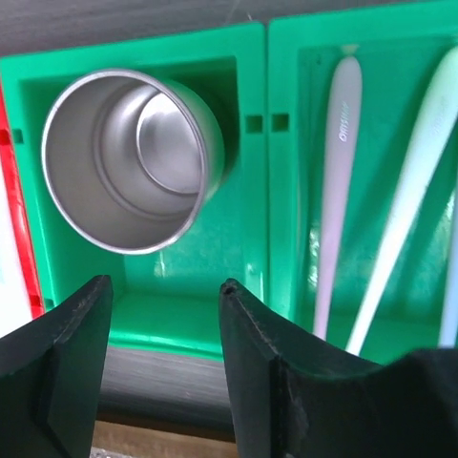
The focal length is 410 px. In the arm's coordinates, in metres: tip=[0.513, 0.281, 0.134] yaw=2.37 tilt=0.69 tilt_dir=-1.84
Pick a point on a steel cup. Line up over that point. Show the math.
Steel cup: at (129, 157)
Where the gripper would land: (234, 216)
Gap right in the picture: about -0.058 m
Gap up in the picture: about 0.035 m
Picture right, in the arm's axes = (cos(yaw), sin(yaw)) = (cos(2.37), sin(2.37)) = (-0.717, 0.697)
Picture up, in the arm's axes = (-sin(yaw), cos(yaw)) = (-0.697, -0.717)
Move = gap right * picture right + gap up * picture up = -0.058 * (-0.717, 0.697) + 0.035 * (-0.697, -0.717) = (0.017, -0.066) m
New position = tip + move = (0.513, 0.281) + (0.017, -0.066) = (0.530, 0.215) m
Distance to move = sqrt(0.017^2 + (-0.066)^2) = 0.068 m
Already lined up (within 0.02 m)? 0.068 >= 0.02, so no
